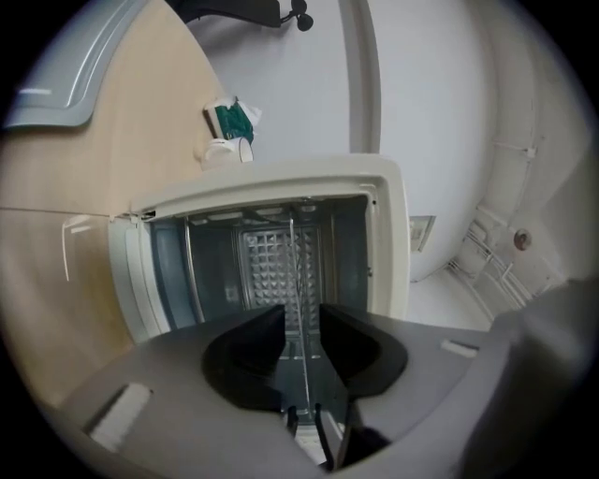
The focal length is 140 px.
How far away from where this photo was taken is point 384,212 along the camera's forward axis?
0.292 ft

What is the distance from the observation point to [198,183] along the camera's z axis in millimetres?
85

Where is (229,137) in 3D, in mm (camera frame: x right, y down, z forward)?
(-165, -234, 260)

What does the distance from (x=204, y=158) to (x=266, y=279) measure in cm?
29.5

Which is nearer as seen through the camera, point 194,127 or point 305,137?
point 194,127

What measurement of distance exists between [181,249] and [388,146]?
3.639 feet

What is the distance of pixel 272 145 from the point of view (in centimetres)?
83.5

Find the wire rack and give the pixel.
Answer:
(297, 281)

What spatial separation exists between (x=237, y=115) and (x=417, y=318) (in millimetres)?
1956

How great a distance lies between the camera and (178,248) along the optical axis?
139 millimetres

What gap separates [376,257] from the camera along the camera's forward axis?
9.6 centimetres

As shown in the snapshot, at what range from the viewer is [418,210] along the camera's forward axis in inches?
39.23

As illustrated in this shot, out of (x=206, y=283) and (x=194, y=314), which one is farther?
(x=206, y=283)

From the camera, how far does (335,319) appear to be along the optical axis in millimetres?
76

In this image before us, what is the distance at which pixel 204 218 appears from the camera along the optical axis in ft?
0.409

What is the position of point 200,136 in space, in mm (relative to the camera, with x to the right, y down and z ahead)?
(-204, -210, 209)

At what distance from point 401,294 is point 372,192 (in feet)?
0.254

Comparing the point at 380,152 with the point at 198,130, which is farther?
the point at 380,152
